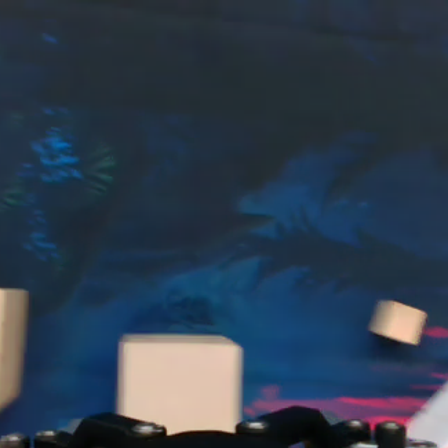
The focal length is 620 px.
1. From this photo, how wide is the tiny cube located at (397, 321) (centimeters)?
2.0 cm
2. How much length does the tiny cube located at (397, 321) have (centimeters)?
2.9 cm
